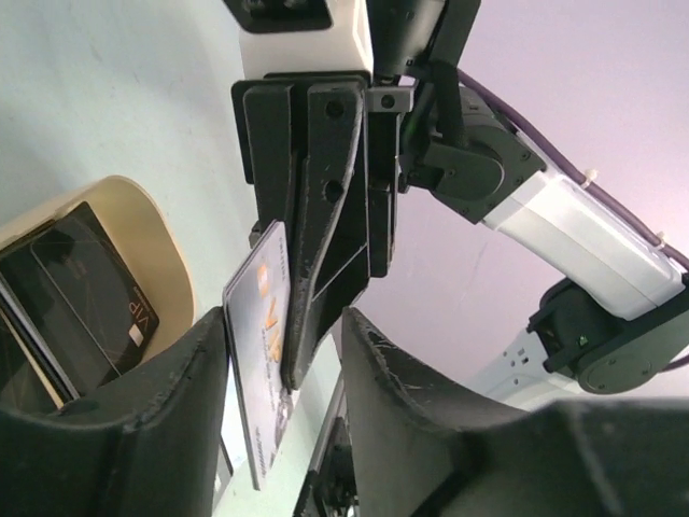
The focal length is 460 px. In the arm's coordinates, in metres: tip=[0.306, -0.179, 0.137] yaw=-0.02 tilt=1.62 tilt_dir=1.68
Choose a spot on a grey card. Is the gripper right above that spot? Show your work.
Grey card: pixel (257, 291)
Where the gripper would land: (255, 323)
Error right in the image ~ -0.006 m
Error up in the image ~ 0.007 m
Image right, in the arm's axes = (cos(yaw), sin(yaw)) = (cos(-0.02), sin(-0.02)) = (1.000, -0.020)
Image up, in the arm's axes = (-sin(yaw), cos(yaw)) = (0.020, 1.000)
Move = error right * image right + error up * image up = -0.006 * (1.000, -0.020) + 0.007 * (0.020, 1.000) = (-0.006, 0.007) m
Goal = tip + move = (0.306, -0.179) + (-0.006, 0.007) = (0.300, -0.172) m
Length of the move = sqrt((-0.006)**2 + 0.007**2) = 0.009 m
Lined up (within 0.02 m)? 0.009 < 0.02, so yes
